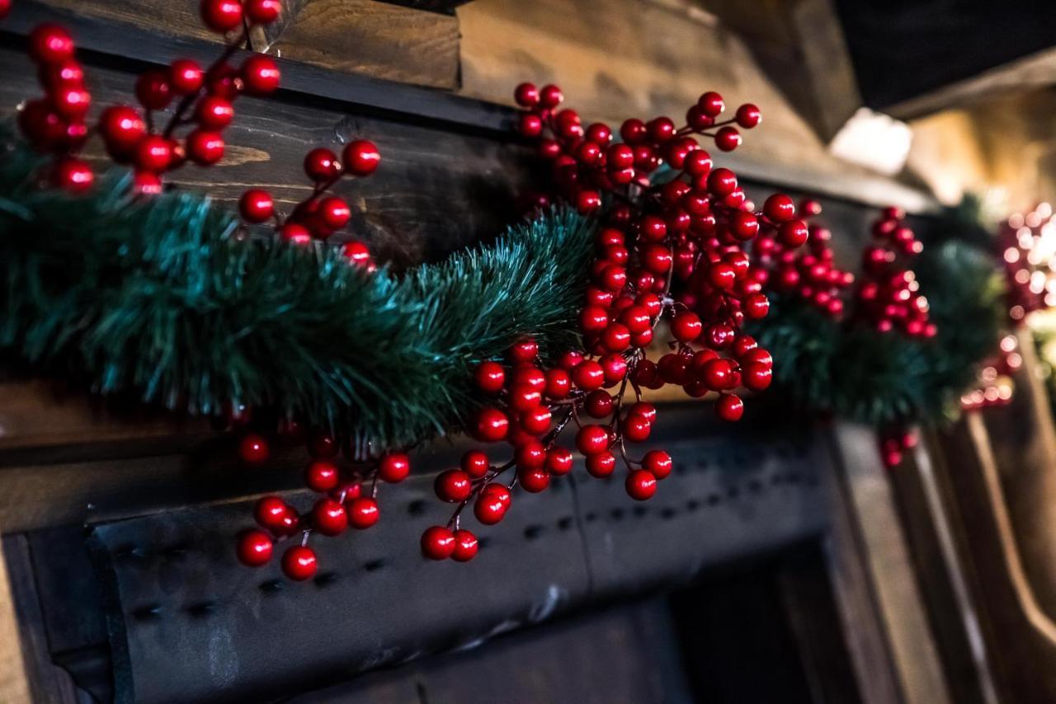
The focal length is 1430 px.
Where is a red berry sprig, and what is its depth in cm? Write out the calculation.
Position in the image: (893, 281)
Opposite edges: (885, 208), (898, 330)
Apparent size = √((898 − 885)² + (330 − 208)²) = 123 px
Actual size ≈ 12.0 cm
Depth = focal length × actual size ÷ apparent size = 1430 × 12.0 ÷ 123 = 139.5 cm
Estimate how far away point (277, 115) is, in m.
1.068
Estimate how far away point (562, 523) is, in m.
1.229
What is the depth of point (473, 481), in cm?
100.8
